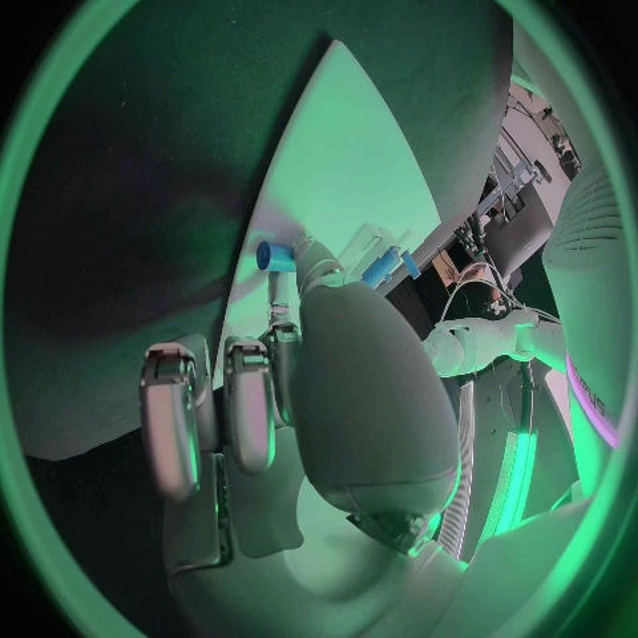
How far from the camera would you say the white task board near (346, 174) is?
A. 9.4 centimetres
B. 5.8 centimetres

A. 9.4 centimetres

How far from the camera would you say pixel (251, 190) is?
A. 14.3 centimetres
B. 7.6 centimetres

B. 7.6 centimetres

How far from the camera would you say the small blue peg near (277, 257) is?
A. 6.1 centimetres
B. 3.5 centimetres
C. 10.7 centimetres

C. 10.7 centimetres

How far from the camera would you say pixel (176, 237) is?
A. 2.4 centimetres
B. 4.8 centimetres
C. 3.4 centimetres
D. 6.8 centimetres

D. 6.8 centimetres

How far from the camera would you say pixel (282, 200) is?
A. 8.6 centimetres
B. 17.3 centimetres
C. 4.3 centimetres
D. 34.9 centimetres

A. 8.6 centimetres

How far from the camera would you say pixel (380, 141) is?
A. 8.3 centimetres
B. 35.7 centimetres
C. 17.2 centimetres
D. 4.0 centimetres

A. 8.3 centimetres

